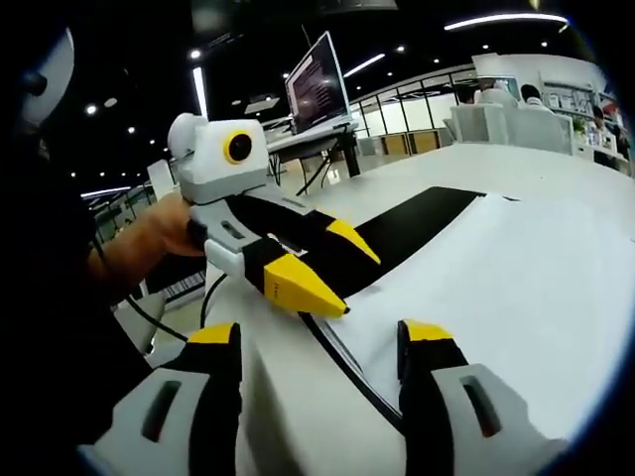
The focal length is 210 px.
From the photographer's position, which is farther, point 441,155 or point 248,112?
point 248,112

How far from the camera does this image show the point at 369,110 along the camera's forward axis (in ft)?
17.334

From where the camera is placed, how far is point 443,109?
3.997m

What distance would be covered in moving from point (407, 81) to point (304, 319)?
20.339 ft

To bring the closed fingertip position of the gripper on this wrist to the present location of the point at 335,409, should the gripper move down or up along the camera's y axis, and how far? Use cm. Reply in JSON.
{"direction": "down", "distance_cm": 3.4}

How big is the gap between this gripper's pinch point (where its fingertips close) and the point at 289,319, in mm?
45

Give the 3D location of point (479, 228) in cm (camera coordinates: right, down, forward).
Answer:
(17.3, -0.7, 17.6)

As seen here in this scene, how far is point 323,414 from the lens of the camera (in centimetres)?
7.9

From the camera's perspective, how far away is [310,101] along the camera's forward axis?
0.506 meters

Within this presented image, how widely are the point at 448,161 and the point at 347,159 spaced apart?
0.315 m

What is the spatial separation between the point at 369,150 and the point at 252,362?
21.173 ft

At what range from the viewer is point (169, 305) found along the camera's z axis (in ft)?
5.388

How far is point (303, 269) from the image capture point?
113 millimetres

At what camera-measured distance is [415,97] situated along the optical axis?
4297 millimetres

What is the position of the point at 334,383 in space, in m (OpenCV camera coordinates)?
(0.009, 0.083, 0.095)

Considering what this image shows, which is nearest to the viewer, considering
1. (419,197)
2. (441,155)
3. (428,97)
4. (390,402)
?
(390,402)

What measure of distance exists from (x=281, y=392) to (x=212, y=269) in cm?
23.4

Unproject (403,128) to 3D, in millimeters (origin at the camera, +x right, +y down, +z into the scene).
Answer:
(2367, -2990, 4959)

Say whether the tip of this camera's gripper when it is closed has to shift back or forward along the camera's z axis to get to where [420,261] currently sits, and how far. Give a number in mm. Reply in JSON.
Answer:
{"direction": "forward", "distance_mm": 42}

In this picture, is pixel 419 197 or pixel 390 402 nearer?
pixel 390 402

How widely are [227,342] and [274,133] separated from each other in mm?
6282

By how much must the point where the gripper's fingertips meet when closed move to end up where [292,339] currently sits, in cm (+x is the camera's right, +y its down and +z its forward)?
(-3.0, 1.8, 0.7)

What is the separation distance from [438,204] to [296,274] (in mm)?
248

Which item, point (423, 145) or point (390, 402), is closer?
point (390, 402)

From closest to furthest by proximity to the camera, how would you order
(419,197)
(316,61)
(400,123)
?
(419,197), (316,61), (400,123)

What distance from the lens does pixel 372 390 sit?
0.277 feet

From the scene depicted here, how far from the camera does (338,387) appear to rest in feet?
0.303
